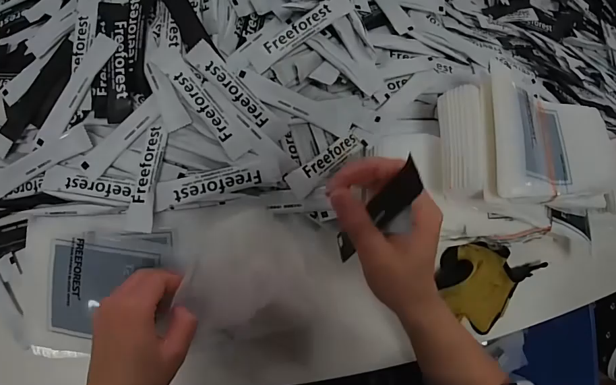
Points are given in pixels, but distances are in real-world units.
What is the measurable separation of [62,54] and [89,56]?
0.113ft

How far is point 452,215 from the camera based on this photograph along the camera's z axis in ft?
1.349

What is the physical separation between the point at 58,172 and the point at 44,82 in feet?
0.315

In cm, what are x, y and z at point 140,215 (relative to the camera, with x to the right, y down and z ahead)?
(-13.8, 2.0, 32.2)

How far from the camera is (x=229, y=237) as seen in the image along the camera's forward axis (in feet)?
1.178

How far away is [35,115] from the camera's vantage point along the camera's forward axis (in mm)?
327

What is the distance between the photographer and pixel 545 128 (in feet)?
1.270

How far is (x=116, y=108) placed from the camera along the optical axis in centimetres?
34.5

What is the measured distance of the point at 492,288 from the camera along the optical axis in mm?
444

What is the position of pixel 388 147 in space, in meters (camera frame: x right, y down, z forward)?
(0.082, -0.046, 0.415)

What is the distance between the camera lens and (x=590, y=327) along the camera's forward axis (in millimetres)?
624

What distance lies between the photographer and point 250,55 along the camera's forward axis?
389 millimetres

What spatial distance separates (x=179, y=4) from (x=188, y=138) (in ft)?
0.471

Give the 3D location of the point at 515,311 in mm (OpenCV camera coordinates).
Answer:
(288, 168, 508)

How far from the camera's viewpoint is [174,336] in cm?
27.5

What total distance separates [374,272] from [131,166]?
0.225m
